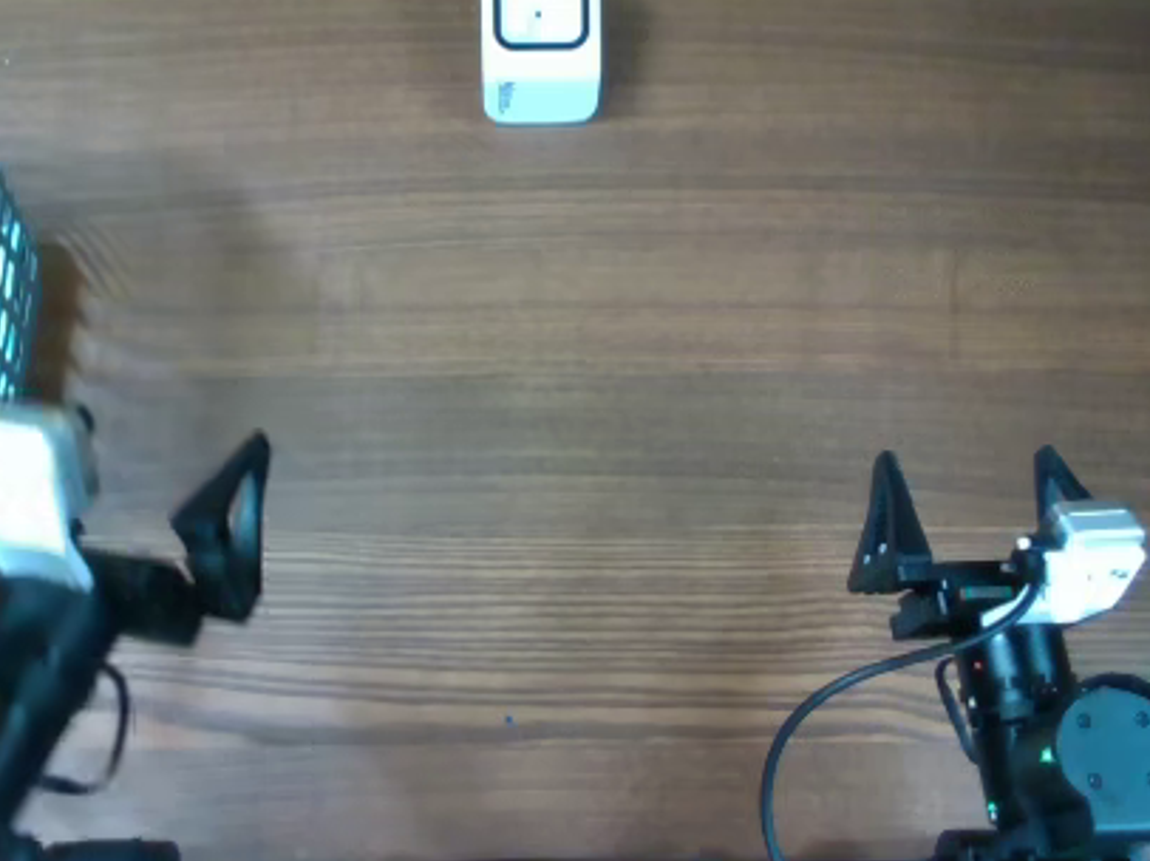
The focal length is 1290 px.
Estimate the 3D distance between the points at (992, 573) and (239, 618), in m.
0.389
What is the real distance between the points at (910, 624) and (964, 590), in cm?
4.2
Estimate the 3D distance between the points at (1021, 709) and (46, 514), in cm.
48.8
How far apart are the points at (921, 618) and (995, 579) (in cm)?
4.3
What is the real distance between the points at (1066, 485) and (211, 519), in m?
0.477
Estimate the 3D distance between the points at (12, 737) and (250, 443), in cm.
16.6
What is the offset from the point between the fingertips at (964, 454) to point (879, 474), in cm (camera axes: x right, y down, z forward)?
-5.2, 1.1, -0.9
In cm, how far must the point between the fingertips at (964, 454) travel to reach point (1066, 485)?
5.7
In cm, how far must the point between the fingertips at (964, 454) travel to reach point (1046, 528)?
6.6
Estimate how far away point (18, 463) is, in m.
0.608
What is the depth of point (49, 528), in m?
0.562
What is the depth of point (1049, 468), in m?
0.744
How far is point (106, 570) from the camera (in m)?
0.544
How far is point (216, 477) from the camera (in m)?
0.578
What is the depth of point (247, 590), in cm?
58.6
